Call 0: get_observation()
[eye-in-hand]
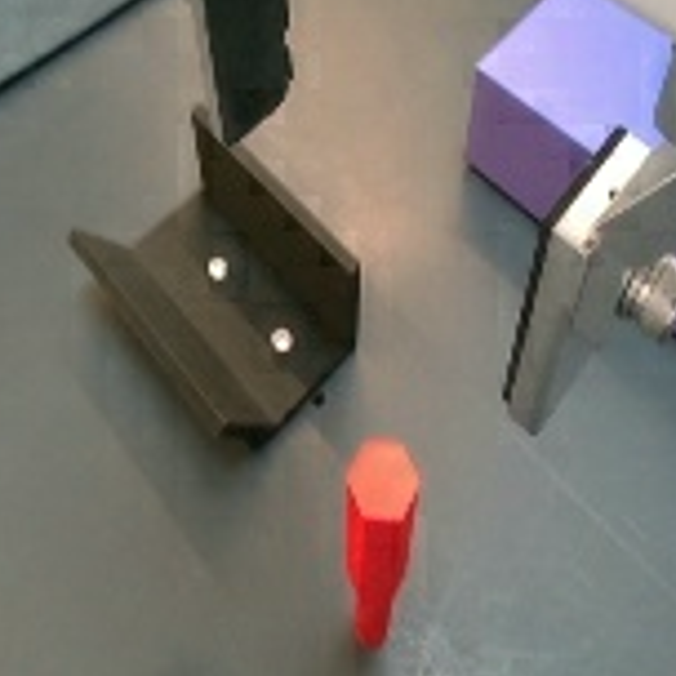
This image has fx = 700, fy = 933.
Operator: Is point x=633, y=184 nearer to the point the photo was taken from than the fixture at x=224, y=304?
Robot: yes
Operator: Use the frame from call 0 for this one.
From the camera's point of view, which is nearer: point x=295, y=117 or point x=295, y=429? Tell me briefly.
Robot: That's point x=295, y=429.
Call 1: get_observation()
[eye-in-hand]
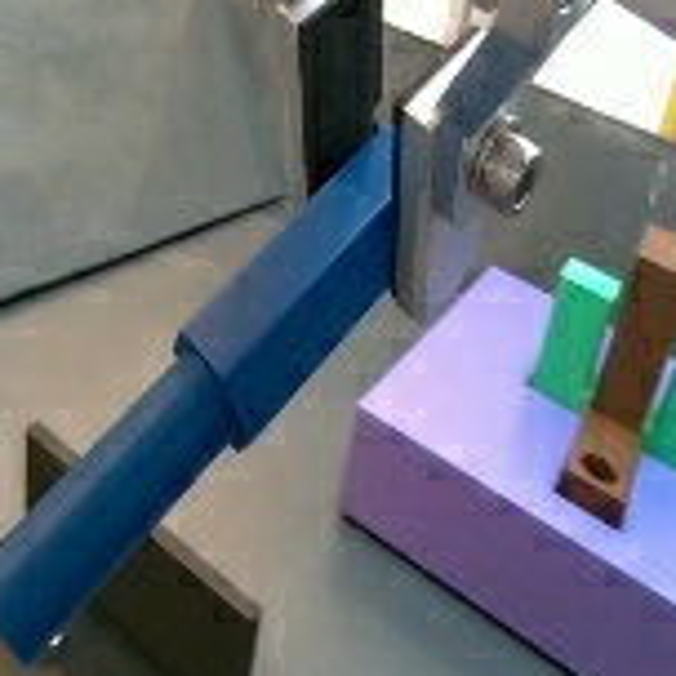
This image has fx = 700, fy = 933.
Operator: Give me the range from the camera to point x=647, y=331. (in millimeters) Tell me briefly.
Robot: I'd say 360 mm.
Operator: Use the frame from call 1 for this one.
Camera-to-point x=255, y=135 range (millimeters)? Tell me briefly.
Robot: Somewhere near 690 mm.
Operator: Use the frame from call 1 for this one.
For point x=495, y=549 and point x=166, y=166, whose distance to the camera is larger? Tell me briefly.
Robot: Point x=166, y=166, it's more distant.
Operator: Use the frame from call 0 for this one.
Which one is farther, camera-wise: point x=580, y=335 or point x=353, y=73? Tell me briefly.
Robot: Point x=353, y=73 is farther.
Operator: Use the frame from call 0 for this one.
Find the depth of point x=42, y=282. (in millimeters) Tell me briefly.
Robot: It's about 381 mm away.
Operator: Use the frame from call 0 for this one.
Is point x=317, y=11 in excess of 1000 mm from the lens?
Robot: no
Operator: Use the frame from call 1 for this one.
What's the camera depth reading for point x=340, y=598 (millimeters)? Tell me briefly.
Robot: About 333 mm.
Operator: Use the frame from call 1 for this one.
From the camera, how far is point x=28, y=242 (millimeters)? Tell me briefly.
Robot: It's 465 mm away.
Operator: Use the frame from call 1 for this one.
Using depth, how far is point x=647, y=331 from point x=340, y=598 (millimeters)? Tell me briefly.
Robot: About 189 mm, straight-line.
